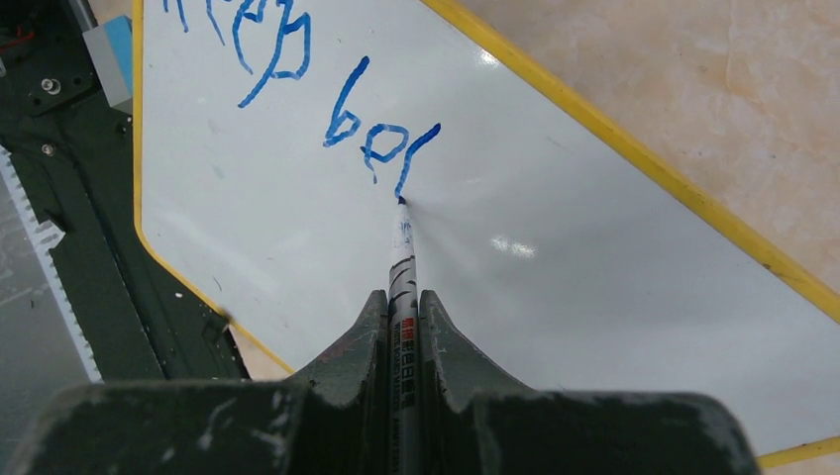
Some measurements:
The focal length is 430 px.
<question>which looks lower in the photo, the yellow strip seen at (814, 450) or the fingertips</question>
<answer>The yellow strip seen at (814, 450)</answer>
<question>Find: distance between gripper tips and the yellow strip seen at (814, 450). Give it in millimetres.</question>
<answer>168 mm</answer>
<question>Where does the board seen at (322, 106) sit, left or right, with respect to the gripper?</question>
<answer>Left</answer>
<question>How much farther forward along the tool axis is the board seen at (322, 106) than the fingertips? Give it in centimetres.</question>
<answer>8.4 cm</answer>
